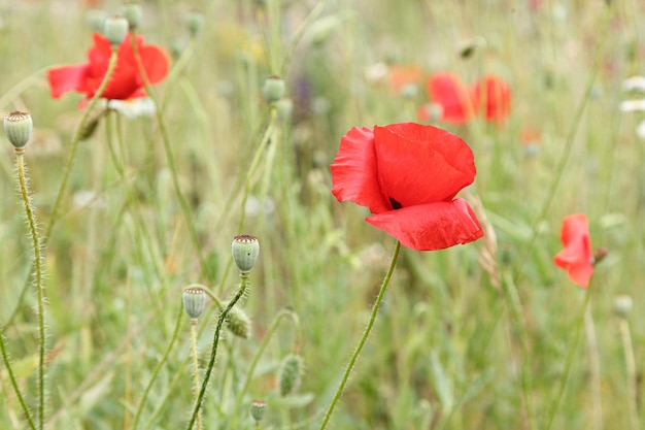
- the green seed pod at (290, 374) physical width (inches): 0.5
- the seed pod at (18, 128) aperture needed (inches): 0.4
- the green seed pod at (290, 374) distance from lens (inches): 24.6
